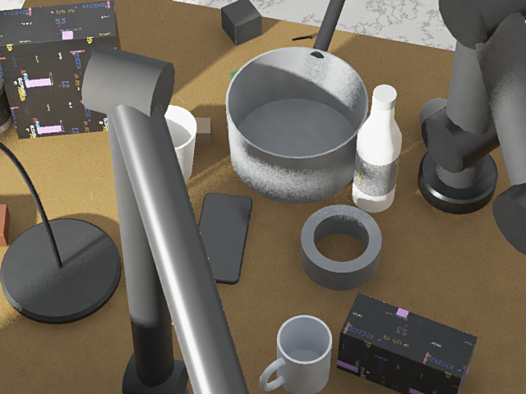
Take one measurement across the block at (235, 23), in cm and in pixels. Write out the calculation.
Real size ≈ 6.4 cm
Edges: (223, 29), (259, 13)
Size in pixels = √((259 − 223)² + (29 − 13)²) = 39 px
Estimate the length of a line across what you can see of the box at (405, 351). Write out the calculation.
Real size ≈ 16.2 cm
Edges: (342, 328), (466, 375)
Size in pixels = √((466 − 342)² + (375 − 328)²) = 133 px
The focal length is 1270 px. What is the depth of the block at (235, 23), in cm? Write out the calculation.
Depth = focal length × real size ÷ size in pixels = 1270 × 6.4 ÷ 39 = 208.4 cm
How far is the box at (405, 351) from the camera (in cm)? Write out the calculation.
Depth = focal length × real size ÷ size in pixels = 1270 × 16.2 ÷ 133 = 154.7 cm
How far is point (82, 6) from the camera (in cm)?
175.1
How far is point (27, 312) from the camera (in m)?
1.698
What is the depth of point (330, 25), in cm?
184.4
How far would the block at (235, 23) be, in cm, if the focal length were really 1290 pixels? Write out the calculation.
Depth = focal length × real size ÷ size in pixels = 1290 × 6.4 ÷ 39 = 211.7 cm
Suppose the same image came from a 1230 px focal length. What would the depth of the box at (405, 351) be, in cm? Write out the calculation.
Depth = focal length × real size ÷ size in pixels = 1230 × 16.2 ÷ 133 = 149.8 cm
